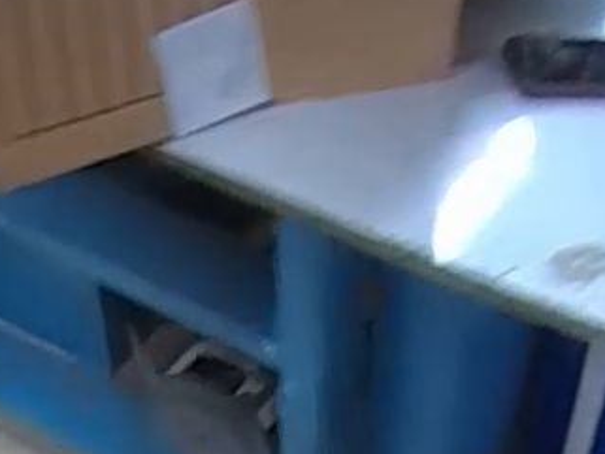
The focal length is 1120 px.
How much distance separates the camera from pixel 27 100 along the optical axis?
2.502 ft

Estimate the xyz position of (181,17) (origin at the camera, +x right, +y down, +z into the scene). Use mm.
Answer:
(-82, -144, 774)

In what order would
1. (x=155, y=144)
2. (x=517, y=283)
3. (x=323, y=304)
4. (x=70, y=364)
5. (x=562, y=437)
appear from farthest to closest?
(x=70, y=364)
(x=562, y=437)
(x=323, y=304)
(x=155, y=144)
(x=517, y=283)

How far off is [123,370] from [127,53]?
0.774 metres

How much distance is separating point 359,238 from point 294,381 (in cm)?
34.0

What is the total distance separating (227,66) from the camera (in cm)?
81.8

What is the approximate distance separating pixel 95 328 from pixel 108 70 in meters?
0.761

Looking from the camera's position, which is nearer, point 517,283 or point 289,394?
point 517,283

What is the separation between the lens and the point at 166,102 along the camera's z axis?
0.808 m

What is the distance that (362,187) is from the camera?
912mm

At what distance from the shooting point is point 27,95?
29.92 inches

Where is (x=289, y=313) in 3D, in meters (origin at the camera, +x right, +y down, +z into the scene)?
(-0.012, 0.078, 1.009)

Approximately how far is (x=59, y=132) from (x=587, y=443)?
2.761 ft

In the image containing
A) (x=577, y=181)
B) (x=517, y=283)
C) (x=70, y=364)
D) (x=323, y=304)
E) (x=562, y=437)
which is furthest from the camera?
(x=70, y=364)

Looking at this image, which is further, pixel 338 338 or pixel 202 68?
pixel 338 338

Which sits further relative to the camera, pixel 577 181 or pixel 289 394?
pixel 289 394

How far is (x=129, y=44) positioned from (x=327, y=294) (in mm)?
335

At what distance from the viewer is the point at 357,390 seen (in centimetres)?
111.9

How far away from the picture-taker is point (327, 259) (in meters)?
0.971

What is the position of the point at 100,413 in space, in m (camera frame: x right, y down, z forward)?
(-0.267, 0.248, 1.514)

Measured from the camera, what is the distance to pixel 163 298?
1133mm

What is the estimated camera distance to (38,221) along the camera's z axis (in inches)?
45.19
